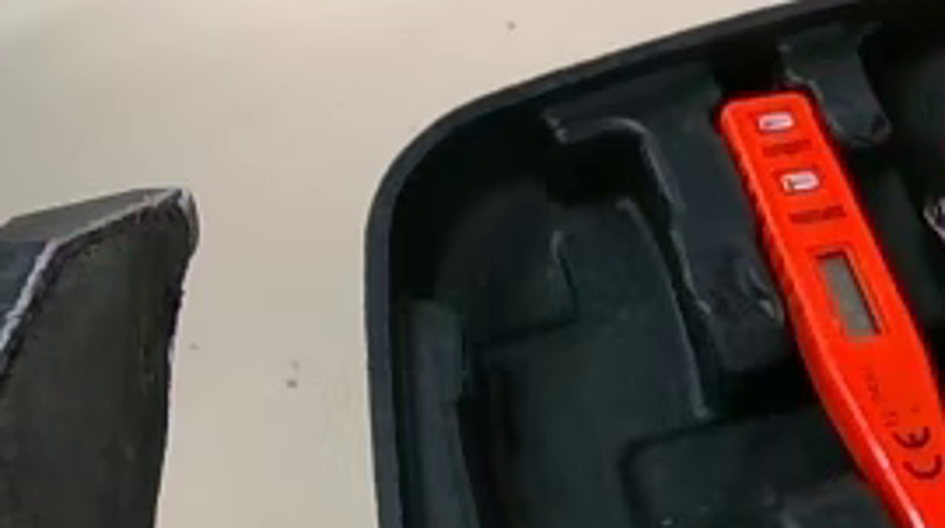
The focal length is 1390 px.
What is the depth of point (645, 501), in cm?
22.2
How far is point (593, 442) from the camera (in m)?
0.230
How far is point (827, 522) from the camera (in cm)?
19.7
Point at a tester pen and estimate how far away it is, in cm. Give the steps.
Location: (855, 344)
Edges: (816, 396), (926, 352)
Span in pixels = √((926 - 816)² + (396 - 352)²) = 118 px
Real span ≈ 1.8 cm
Distance = focal length × real span / span in pixels = 1390 × 1.8 / 118 = 21.2 cm
